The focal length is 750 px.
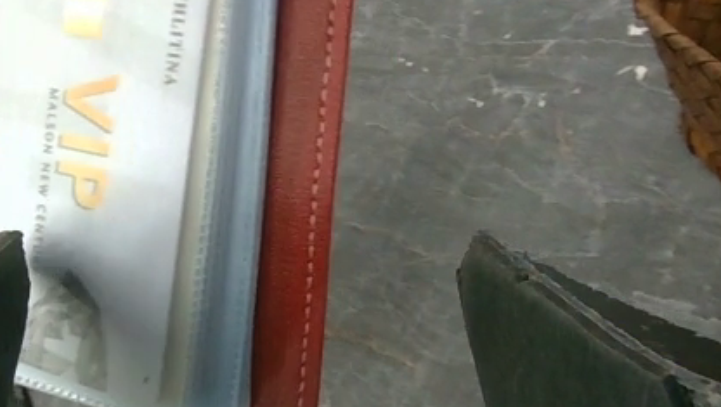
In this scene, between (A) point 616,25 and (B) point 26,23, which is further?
(A) point 616,25

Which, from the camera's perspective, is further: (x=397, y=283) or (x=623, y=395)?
(x=397, y=283)

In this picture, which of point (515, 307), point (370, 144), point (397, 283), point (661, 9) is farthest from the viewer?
point (370, 144)

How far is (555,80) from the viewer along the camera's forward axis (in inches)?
14.03

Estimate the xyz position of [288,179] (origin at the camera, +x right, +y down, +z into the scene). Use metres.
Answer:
(-0.014, -0.005, 0.139)

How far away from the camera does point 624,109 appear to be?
0.33 metres

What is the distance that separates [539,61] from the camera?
14.47 inches

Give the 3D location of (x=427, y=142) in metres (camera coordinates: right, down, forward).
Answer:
(0.031, -0.030, 0.376)

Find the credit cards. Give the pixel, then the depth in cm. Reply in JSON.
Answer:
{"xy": [103, 174], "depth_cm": 13.9}

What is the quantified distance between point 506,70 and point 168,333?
0.908 ft

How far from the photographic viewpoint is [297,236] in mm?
140

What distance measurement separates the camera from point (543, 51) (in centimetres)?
37.1

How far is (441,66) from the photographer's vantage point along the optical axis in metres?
0.40

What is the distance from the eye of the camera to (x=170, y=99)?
0.13 metres

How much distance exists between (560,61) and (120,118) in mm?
267

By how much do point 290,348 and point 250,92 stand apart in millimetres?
49

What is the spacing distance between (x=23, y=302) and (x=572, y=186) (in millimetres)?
239

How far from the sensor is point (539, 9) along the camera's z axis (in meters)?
0.39
